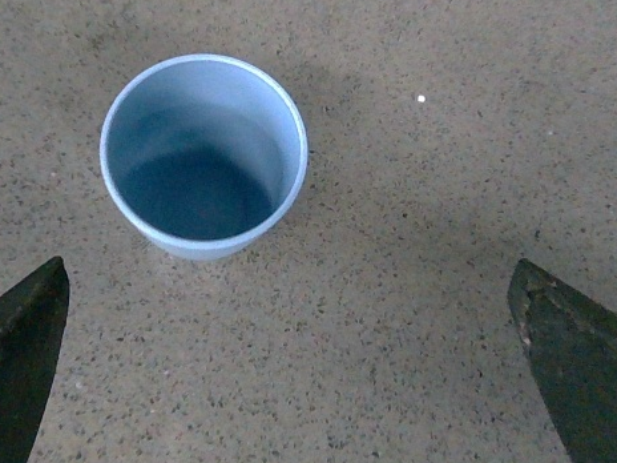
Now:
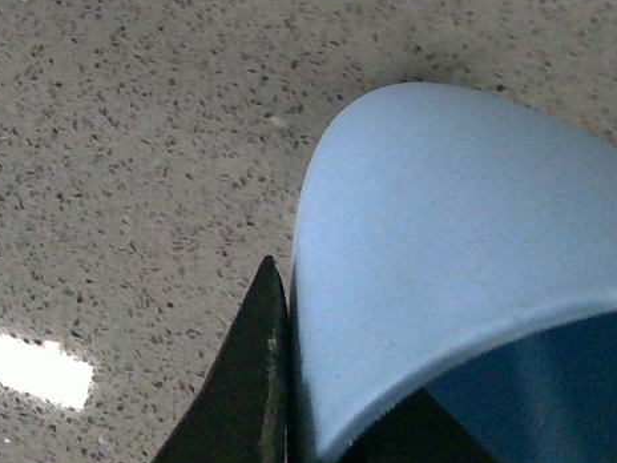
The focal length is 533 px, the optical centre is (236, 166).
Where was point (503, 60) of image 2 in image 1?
[313, 138]
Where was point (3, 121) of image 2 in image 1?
[24, 175]
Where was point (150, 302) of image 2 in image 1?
[117, 283]
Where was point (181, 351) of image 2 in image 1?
[136, 315]
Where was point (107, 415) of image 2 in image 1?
[84, 365]
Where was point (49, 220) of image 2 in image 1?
[51, 234]
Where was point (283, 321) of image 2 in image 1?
on the gripper
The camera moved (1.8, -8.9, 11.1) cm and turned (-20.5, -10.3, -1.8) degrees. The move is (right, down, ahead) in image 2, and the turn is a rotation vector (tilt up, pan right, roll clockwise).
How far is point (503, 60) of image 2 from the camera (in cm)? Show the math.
In image 1: (313, 138)
Lens distortion: small
Without the rotation = (313, 138) rotated by (20.5, 10.3, 1.8) degrees = (432, -68)
Disparity in y = -68 - 60 = -128 px
Pixels from centre = -68 - 166 = -234 px
Depth = (focal length * move down - pixels from centre * move ahead) / disparity = (533 * (-8.9) - (-234) * 11.1) / (-128) = (-4743.7 - (-2597.4)) / (-128) = -2146.3 / (-128) = 16.8 cm
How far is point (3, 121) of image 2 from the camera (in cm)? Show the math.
In image 1: (24, 175)
Lens distortion: small
Without the rotation = (24, 175) rotated by (20.5, 10.3, 1.8) degrees = (123, -24)
Disparity in y = -24 - 121 = -145 px
Pixels from centre = -24 - 166 = -190 px
Depth = (focal length * move down - pixels from centre * move ahead) / disparity = (533 * (-8.9) - (-190) * 11.1) / (-145) = (-4743.7 - (-2109)) / (-145) = -2634.7 / (-145) = 18.2 cm
